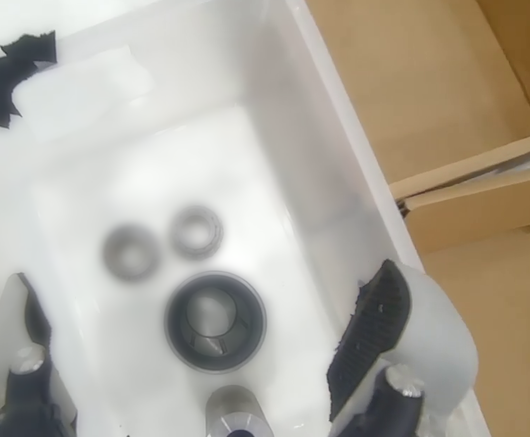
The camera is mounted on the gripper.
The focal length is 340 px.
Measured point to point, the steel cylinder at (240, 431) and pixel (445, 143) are 0.239m apart.
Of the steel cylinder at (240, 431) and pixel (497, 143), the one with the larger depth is pixel (497, 143).
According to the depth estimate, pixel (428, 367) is 0.082m from the camera.
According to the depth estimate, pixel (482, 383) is 0.242m from the camera.
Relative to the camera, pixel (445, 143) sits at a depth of 0.266m.
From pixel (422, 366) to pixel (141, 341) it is 0.186m.
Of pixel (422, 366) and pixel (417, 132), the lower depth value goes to pixel (422, 366).
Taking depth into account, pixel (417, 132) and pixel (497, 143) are 0.063m apart.
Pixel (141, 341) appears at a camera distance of 0.214m.
